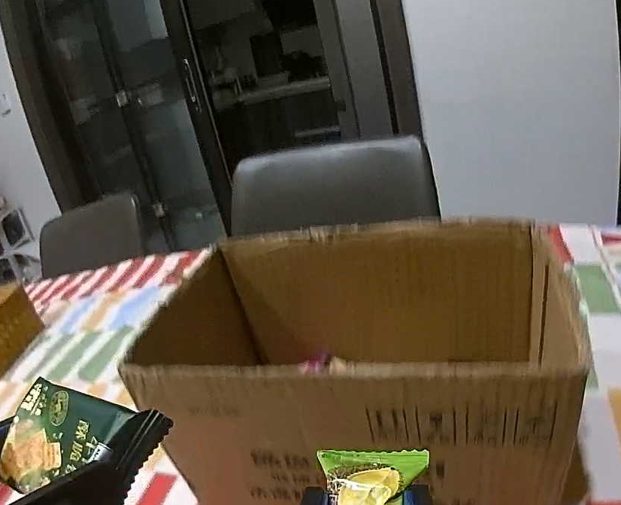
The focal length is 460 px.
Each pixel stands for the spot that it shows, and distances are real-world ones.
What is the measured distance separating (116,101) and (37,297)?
3.679ft

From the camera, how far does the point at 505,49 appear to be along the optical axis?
1.123 m

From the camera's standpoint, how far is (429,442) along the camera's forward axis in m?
0.184

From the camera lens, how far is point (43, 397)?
0.155 m

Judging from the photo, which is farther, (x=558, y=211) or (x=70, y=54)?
(x=70, y=54)

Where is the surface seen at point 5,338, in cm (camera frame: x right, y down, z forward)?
(-49.3, 10.0, 62.2)

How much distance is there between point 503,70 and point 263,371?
1.245 m

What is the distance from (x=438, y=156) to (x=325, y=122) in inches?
85.58

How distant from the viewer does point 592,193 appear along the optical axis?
1.217 meters

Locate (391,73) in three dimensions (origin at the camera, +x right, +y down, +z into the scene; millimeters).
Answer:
(213, -529, 1266)

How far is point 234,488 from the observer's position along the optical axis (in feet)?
0.815

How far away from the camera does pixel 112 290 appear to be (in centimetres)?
74.6

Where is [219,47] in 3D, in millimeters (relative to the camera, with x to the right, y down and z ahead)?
(-789, -1766, 3623)

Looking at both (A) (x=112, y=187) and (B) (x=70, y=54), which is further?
(A) (x=112, y=187)

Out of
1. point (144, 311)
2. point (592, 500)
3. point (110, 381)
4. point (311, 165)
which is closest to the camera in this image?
point (592, 500)

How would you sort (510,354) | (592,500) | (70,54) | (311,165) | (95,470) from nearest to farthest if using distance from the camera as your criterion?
(95,470)
(592,500)
(510,354)
(311,165)
(70,54)

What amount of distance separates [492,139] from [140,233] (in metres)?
0.975

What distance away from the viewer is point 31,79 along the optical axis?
1660 mm

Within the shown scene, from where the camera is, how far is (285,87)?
3.315m

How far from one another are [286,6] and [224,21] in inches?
19.70

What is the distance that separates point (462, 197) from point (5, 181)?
2.017m

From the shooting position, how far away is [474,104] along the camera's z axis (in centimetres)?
123.0

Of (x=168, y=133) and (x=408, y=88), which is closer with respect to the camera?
(x=408, y=88)
